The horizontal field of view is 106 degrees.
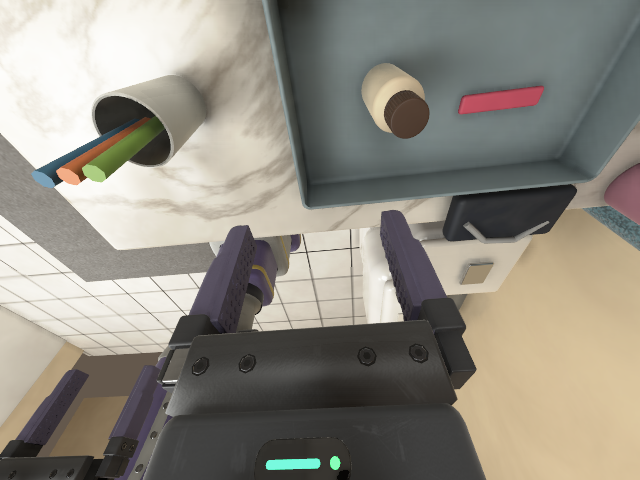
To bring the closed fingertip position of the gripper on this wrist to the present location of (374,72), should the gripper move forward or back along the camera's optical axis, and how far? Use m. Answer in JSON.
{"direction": "forward", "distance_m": 0.060}

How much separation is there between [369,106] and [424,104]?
5.0 cm

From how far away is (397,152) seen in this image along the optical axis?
0.833 ft

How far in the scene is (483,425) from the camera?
124.5 centimetres

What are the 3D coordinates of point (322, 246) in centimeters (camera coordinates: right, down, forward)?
(1.7, 4.3, 159.1)

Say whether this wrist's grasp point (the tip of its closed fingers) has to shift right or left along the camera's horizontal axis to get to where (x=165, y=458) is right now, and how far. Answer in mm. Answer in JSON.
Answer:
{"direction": "left", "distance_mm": 30}

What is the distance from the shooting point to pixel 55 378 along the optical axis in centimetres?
238.1

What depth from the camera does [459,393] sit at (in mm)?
1487

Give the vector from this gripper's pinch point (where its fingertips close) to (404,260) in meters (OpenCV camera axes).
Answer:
(0.036, 0.014, -0.034)

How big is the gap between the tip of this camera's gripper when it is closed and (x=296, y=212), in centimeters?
18.5

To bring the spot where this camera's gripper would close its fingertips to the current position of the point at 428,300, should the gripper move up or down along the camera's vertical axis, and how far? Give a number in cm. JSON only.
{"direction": "down", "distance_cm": 2.6}

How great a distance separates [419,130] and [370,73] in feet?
0.27

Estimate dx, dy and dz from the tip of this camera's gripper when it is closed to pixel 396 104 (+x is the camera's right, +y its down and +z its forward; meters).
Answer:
(0.049, -0.076, 0.015)

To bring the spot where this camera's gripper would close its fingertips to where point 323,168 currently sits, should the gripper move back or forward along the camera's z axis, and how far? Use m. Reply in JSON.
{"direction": "forward", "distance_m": 0.135}

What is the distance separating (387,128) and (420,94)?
0.03 metres

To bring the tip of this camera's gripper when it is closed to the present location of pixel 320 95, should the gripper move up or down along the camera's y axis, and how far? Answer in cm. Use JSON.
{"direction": "up", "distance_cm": 12.5}

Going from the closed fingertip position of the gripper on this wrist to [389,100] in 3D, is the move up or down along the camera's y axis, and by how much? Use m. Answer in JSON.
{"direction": "up", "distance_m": 0.085}

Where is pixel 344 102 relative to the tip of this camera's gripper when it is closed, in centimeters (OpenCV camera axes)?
(2.5, -12.1, 9.1)

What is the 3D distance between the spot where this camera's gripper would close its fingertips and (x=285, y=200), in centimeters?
17.8

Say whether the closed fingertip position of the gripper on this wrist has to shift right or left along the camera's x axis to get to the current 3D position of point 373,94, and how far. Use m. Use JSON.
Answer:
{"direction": "right", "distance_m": 0.040}
